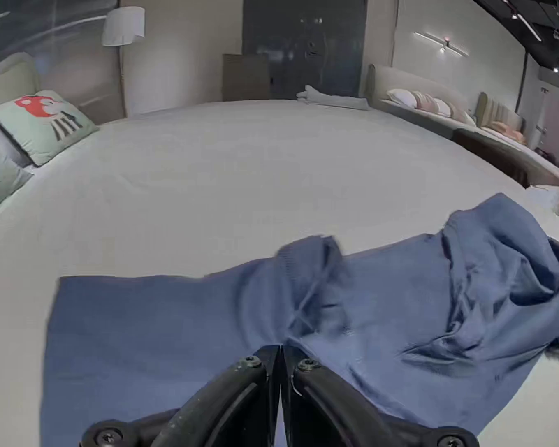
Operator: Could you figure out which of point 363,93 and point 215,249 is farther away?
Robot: Point 363,93.
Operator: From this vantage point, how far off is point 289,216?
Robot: Roughly 8.9 inches.
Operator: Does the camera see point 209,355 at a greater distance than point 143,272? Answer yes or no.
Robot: No.
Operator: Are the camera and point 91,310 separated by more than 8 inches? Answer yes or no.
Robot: No.
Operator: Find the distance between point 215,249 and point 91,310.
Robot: Roughly 4.4 inches.
